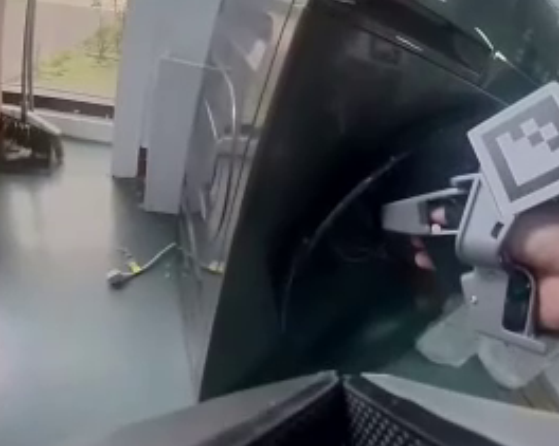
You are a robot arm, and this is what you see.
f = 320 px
Question: Give the depth of the spot at pixel x=265, y=256 relative to the camera. Roughly is fine. Reply in plain English.
Answer: The depth of the spot at pixel x=265, y=256 is 39 centimetres.

Question: How much more remote from the camera is the spot at pixel x=75, y=263 than the spot at pixel x=407, y=223? Roughly is fine. Reply in plain English.
Answer: The distance from the camera to the spot at pixel x=75, y=263 exceeds that to the spot at pixel x=407, y=223 by 58 centimetres.

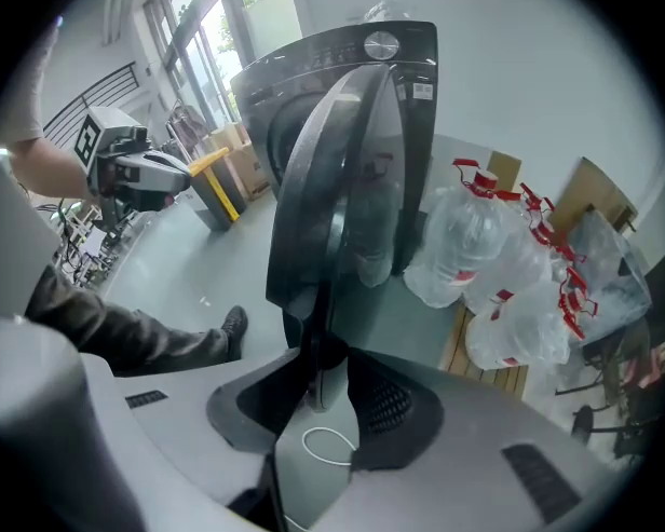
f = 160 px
Question: Give the depth of the spot at pixel x=420, y=271 relative to the camera. Roughly is fine. Reply in plain English.
Answer: The depth of the spot at pixel x=420, y=271 is 62 centimetres.

Question: How much more remote from the camera is the spot at pixel x=219, y=254 than the spot at pixel x=449, y=210? Roughly is fine. Reply in plain English.
Answer: The distance from the camera to the spot at pixel x=219, y=254 exceeds that to the spot at pixel x=449, y=210 by 67 centimetres.

